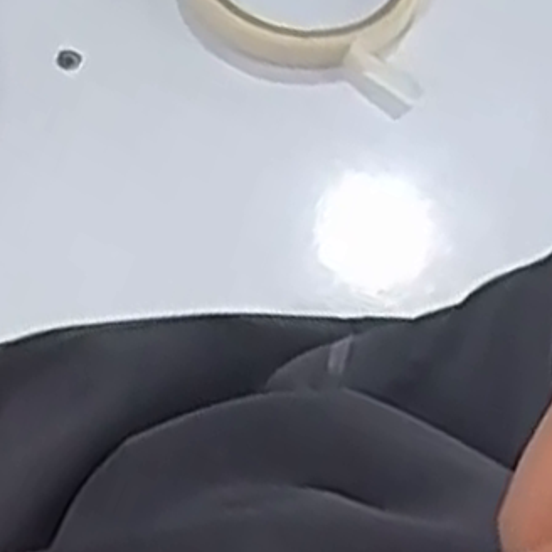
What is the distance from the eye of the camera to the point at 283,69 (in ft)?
1.505

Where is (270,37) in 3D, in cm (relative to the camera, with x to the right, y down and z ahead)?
(-0.2, -8.5, 45.3)

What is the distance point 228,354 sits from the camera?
37.1 centimetres

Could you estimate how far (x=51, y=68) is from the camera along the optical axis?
45.8 centimetres

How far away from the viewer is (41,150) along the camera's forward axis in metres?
0.458

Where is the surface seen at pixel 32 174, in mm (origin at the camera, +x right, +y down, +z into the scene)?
(-88, -37, 458)

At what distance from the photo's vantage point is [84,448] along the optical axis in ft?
1.095

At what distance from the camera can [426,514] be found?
271 mm

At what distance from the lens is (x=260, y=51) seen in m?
0.456

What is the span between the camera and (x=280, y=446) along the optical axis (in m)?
0.300

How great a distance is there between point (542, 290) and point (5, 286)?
0.192 meters

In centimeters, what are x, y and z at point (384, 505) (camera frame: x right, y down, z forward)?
(2.3, 4.8, 27.7)

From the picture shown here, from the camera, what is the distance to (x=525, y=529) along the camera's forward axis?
0.208m
